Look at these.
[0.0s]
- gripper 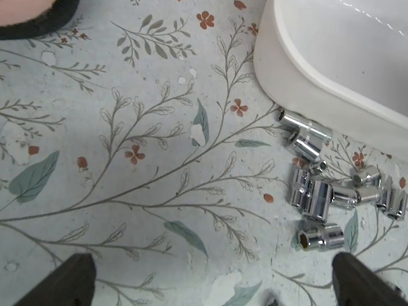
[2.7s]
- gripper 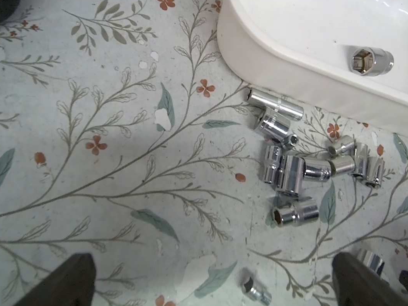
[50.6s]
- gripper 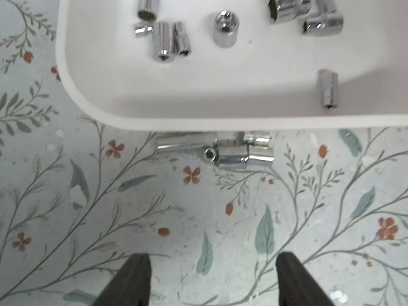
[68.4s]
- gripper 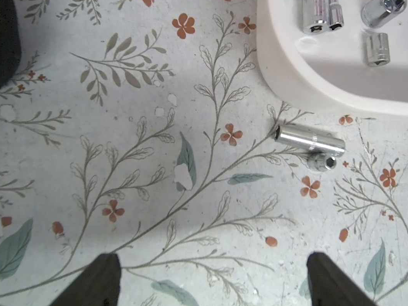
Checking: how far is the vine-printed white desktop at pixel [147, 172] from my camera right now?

about 17.0 cm

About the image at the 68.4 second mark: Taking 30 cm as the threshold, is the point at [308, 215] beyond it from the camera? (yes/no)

no

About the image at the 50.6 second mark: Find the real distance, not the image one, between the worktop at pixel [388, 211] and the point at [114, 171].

about 20.3 cm

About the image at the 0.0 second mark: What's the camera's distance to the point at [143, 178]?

about 17.9 cm

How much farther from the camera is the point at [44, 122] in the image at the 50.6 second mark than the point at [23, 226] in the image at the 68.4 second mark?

4.2 cm

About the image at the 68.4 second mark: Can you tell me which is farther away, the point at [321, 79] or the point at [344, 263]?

the point at [344, 263]

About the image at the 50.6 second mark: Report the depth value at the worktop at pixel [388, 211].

about 18.7 cm

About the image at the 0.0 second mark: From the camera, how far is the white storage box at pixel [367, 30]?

about 24.0 cm

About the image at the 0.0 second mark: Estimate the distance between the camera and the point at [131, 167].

about 17.8 cm

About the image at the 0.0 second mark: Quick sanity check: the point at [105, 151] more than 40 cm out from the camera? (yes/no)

no

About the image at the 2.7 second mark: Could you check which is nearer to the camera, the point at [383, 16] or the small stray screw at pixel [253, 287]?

the small stray screw at pixel [253, 287]

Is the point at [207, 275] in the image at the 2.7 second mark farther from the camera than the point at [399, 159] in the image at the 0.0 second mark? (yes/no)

no

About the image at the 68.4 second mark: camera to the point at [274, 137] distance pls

about 17.3 cm

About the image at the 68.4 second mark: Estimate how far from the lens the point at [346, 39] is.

about 17.2 cm

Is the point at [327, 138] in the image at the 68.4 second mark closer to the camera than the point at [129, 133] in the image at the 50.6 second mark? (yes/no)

yes

